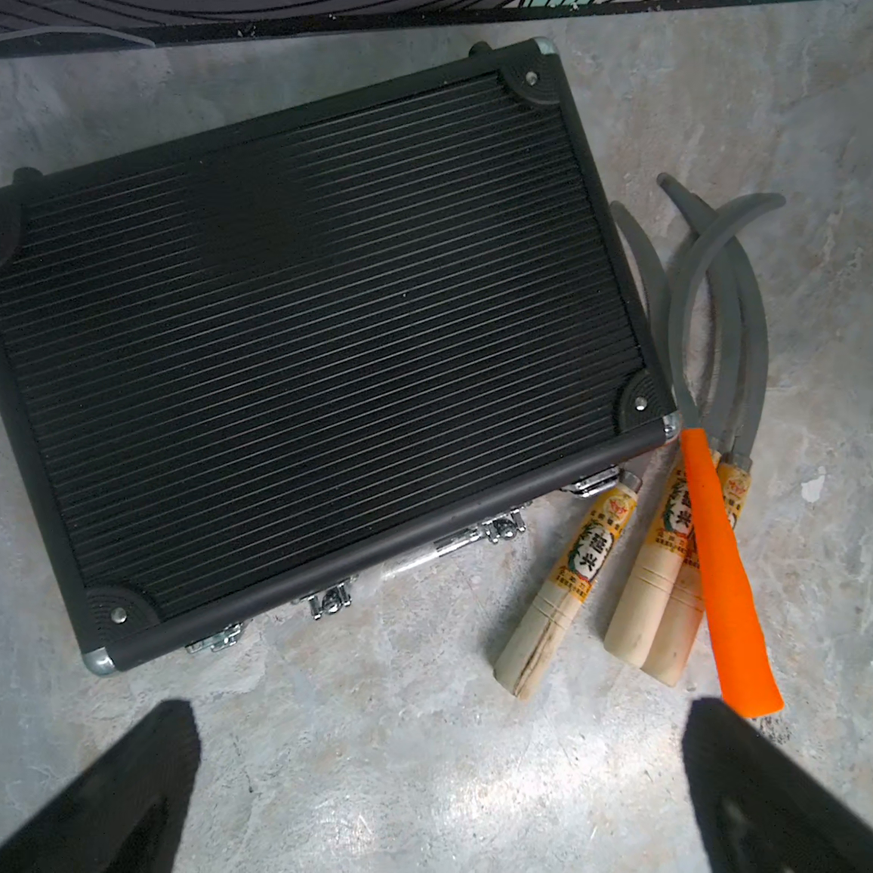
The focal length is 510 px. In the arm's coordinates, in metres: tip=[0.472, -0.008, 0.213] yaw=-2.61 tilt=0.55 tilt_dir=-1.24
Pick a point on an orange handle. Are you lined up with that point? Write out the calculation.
Orange handle: at (728, 579)
Spot straight below the gripper: (397, 548)
Error right in the picture ≈ 0.180 m
Error up in the picture ≈ -0.014 m
Picture right, in the arm's axes = (cos(yaw), sin(yaw)) = (cos(-2.61), sin(-2.61)) = (-0.862, -0.507)
Picture up, in the arm's axes = (-sin(yaw), cos(yaw)) = (0.507, -0.862)
Move = error right × picture right + error up × picture up = 0.180 × (-0.862, -0.507) + (-0.014) × (0.507, -0.862) = (-0.162, -0.079) m
Goal = tip + move = (0.472, -0.008) + (-0.162, -0.079) = (0.310, -0.087) m
Distance to move = √((-0.162)² + (-0.079)²) = 0.180 m
Lined up (within 0.02 m)? 0.180 ≥ 0.02, so no
